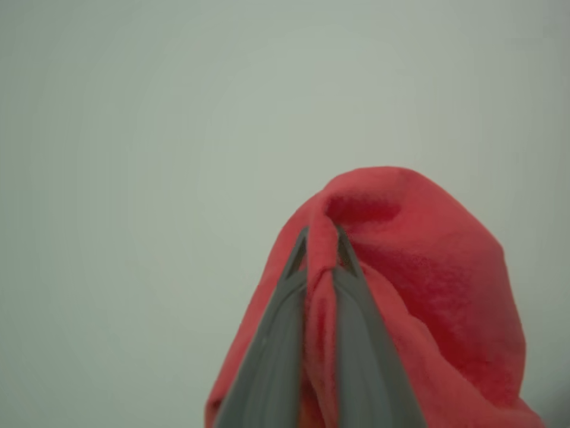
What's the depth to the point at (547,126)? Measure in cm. About 43.2 cm.
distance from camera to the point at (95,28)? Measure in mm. That's 391 mm.
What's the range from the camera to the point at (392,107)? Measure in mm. Estimated at 400 mm.
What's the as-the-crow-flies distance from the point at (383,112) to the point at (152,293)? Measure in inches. Close to 15.3 in.
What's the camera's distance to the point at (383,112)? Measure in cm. It's roughly 39.9 cm from the lens.
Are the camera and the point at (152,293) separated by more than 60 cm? no
